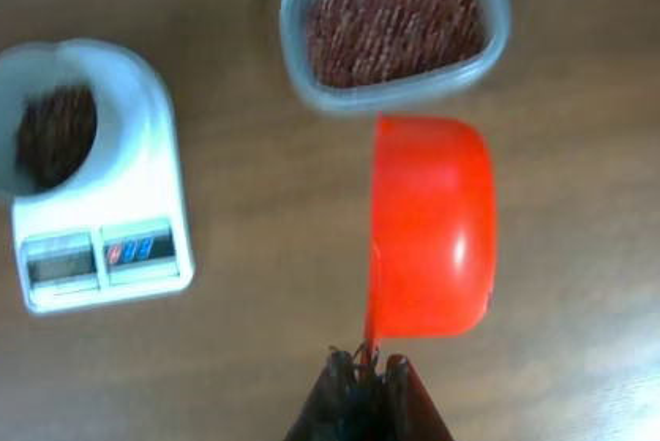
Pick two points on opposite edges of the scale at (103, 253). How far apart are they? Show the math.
Physical size: about 21.8 cm
Opposite edges: (52, 45), (91, 303)
Size in pixels = sqrt((91 - 52)^2 + (303 - 45)^2) = 261 px
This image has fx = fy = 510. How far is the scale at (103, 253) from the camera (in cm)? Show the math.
Distance = focal length * physical size / size in pixels = 510 * 21.8 / 261 = 42.6 cm
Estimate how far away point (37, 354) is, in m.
0.46
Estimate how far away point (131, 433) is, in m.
0.44
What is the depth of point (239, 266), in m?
0.44
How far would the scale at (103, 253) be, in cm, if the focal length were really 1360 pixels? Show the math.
Distance = focal length * physical size / size in pixels = 1360 * 21.8 / 261 = 113.6 cm
